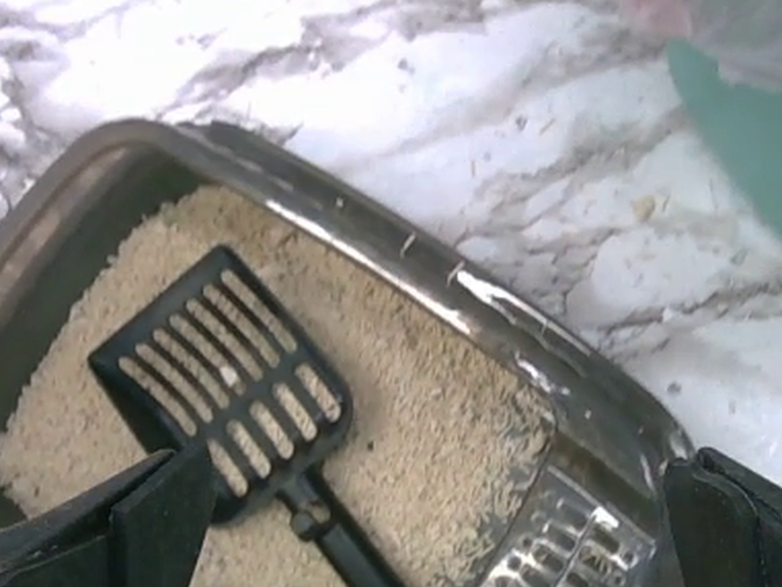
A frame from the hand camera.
Query: By how much, and which way, is the scoop @ (220, 382) off to the side of the gripper?
A: right 12 centimetres B: left 12 centimetres
Result: B
Query: How far does the hand need to go straight ahead to be even with the scoop @ (220, 382)?
A: 18 centimetres B: 11 centimetres
Result: A
